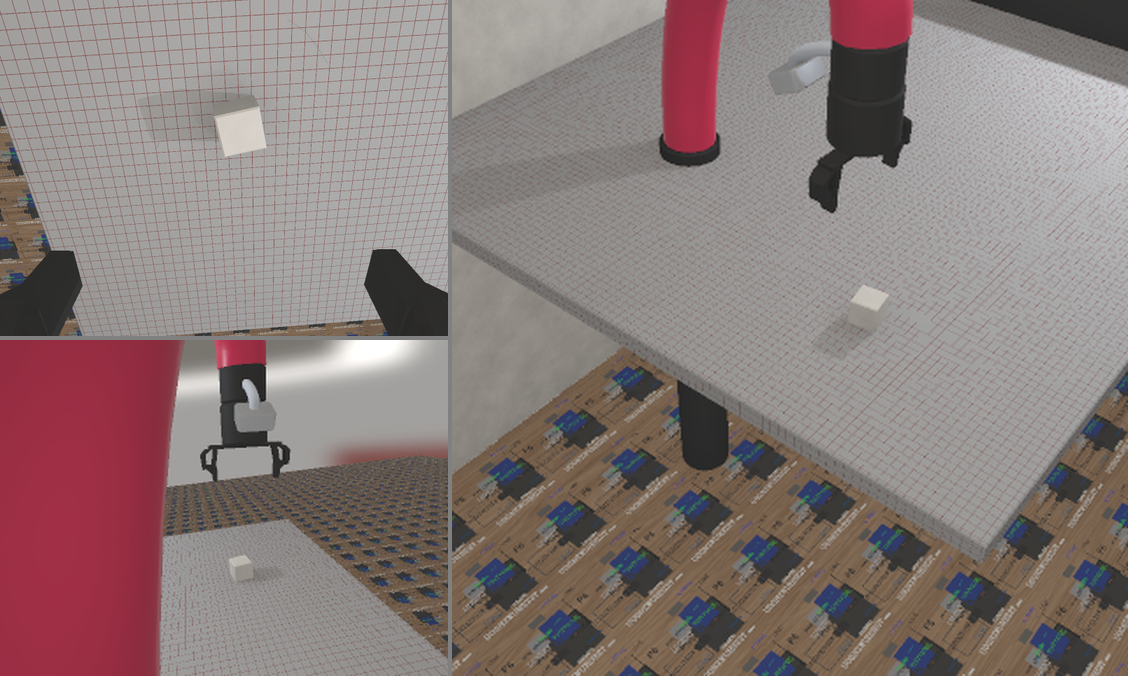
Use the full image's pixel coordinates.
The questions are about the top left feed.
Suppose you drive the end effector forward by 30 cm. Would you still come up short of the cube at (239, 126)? No.
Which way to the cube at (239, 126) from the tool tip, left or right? Right.
